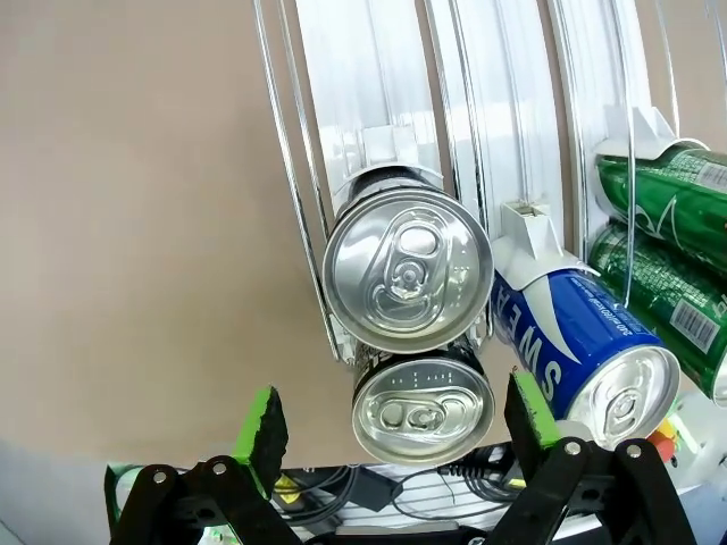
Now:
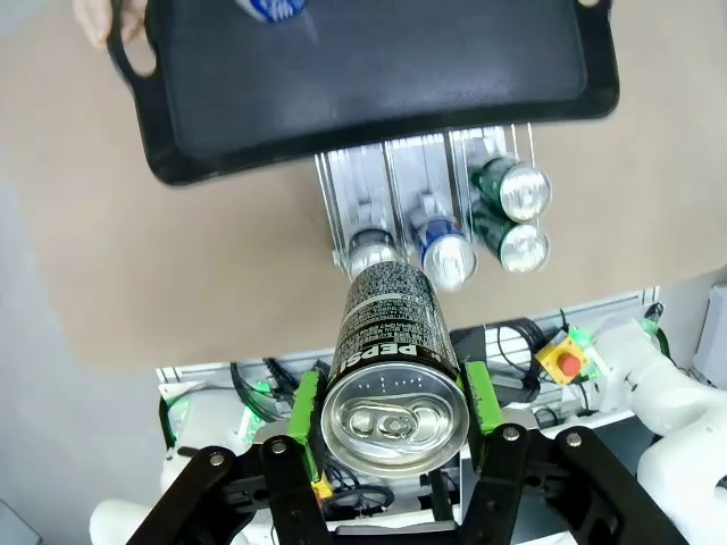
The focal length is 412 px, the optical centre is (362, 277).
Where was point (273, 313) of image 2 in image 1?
[225, 411]
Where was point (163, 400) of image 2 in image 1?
[109, 470]
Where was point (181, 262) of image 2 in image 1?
[74, 319]
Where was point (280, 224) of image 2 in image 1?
[225, 260]
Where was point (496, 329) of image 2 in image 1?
hidden
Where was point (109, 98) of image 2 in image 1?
out of view
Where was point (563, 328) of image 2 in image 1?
hidden
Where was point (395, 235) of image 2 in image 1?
hidden
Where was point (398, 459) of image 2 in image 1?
moved
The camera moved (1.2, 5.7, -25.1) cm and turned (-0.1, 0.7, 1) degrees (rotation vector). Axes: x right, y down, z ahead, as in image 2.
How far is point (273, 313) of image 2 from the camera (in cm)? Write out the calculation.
Match in image 1: (225, 411)
Lens distortion: too large to triangulate
Depth ≈ 54.8 cm
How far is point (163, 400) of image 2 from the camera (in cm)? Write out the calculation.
Match in image 1: (109, 470)
Lens distortion: too large to triangulate
Depth ≈ 76.4 cm
